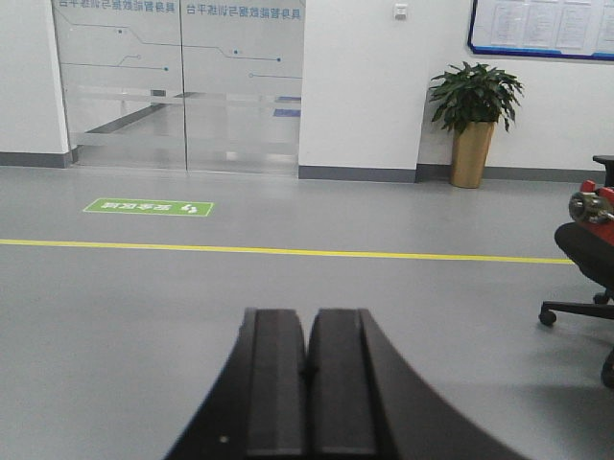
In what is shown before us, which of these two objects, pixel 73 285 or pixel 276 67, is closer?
pixel 73 285

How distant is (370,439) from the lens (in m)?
0.085

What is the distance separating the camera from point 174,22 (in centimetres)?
346.1

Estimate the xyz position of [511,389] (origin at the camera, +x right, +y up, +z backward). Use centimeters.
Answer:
(65.0, -56.4, -152.3)

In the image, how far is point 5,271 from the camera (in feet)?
6.853

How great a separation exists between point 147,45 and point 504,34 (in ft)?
8.950

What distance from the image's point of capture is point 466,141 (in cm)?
368.0

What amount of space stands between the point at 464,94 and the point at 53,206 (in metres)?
2.897

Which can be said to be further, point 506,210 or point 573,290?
point 506,210

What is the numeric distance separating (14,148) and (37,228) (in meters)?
1.493

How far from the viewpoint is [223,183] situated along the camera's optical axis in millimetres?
3545

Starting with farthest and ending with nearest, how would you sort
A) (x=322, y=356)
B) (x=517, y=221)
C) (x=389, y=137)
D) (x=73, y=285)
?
(x=389, y=137), (x=517, y=221), (x=73, y=285), (x=322, y=356)

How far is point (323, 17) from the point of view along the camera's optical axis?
3439 millimetres

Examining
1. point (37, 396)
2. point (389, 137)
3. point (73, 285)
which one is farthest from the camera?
point (389, 137)

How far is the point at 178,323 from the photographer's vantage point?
69.84 inches

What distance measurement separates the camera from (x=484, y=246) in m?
2.631

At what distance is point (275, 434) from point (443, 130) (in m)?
3.982

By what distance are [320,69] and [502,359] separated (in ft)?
8.348

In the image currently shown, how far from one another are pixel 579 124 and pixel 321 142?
84.33 inches

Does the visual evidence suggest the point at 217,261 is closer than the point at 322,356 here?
No

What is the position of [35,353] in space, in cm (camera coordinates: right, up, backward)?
(-90.2, -46.3, -157.0)

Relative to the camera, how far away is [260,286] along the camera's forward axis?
6.809 feet

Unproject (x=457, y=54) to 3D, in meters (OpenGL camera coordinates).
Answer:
(1.171, 1.263, -3.747)
